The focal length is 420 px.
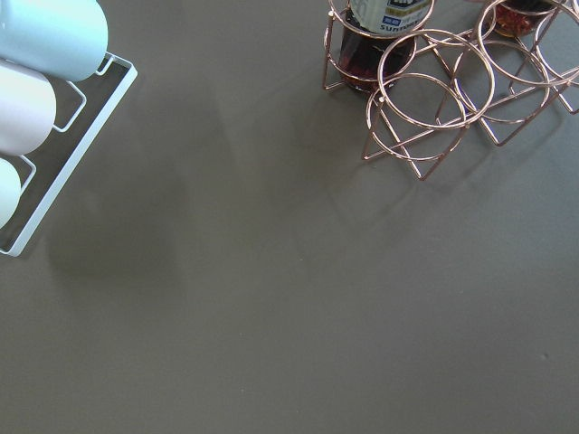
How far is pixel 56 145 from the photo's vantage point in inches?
16.83

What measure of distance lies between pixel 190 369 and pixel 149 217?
0.147 metres

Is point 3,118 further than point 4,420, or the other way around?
point 4,420

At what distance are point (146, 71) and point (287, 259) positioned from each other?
10.08 inches

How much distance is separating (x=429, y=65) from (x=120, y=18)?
346 mm

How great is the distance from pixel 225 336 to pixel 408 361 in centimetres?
16.3

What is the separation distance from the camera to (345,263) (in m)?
0.393

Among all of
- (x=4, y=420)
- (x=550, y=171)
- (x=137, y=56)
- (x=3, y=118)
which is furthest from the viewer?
(x=137, y=56)

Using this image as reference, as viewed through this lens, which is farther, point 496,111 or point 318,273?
point 496,111

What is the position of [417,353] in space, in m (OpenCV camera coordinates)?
(0.112, 0.118, 0.371)

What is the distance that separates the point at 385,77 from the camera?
0.403 metres

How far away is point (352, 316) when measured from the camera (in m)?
0.380

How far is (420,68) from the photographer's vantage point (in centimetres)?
44.9

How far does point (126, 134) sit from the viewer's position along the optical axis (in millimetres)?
433

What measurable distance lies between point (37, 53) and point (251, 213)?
0.218 meters

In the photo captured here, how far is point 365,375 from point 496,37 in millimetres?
381

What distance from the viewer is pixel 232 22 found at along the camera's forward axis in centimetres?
46.9

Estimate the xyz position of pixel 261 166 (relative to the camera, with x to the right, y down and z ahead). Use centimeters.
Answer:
(-2.8, -5.3, 42.1)

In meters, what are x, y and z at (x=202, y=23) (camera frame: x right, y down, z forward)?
(-0.098, -0.219, 0.469)

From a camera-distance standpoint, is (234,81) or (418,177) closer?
(418,177)

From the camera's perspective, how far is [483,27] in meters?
0.446

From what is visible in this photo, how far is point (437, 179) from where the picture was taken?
16.33 inches

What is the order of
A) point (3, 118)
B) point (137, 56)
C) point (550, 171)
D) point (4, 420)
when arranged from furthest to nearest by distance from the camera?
point (137, 56), point (550, 171), point (4, 420), point (3, 118)
